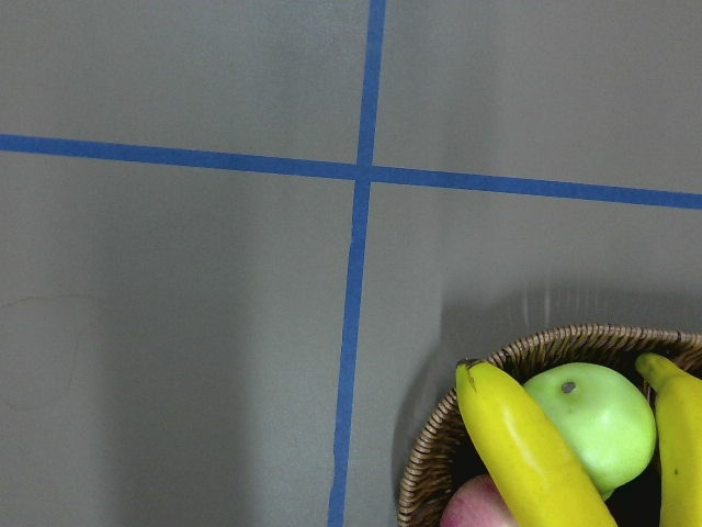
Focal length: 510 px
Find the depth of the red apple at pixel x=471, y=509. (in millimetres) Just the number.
282
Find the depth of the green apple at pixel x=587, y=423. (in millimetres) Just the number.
266
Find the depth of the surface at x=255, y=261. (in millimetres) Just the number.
318
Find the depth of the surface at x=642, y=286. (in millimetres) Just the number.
335
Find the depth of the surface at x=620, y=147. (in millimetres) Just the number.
329
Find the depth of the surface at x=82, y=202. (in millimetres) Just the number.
309
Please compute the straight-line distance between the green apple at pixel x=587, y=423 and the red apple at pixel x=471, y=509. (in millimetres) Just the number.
80
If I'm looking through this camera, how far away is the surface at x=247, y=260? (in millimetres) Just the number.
317
